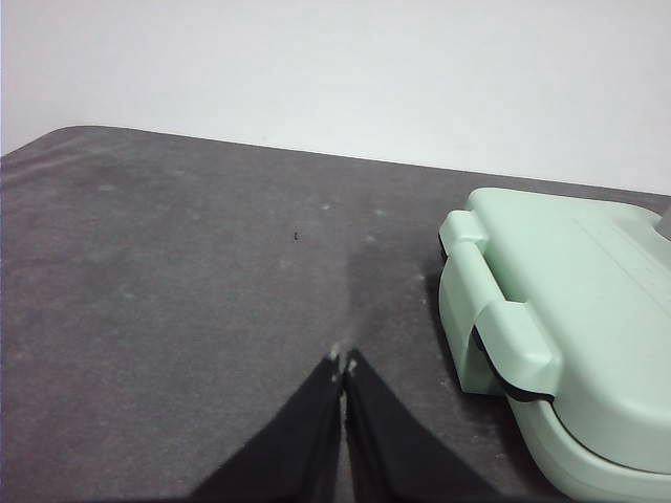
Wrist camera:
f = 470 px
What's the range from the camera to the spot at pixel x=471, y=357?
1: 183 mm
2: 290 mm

2

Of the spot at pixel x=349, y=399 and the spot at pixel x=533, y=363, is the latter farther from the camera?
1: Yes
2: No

1

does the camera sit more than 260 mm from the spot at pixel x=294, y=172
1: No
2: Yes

2

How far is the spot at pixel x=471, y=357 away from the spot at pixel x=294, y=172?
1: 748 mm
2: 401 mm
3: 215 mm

2

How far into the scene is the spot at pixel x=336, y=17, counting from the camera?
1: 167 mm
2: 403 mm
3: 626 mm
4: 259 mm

3

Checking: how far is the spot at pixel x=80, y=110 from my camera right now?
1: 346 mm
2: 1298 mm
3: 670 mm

3

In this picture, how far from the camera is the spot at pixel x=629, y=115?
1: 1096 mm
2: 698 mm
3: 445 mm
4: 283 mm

2

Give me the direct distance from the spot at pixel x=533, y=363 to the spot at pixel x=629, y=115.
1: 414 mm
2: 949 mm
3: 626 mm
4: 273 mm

3

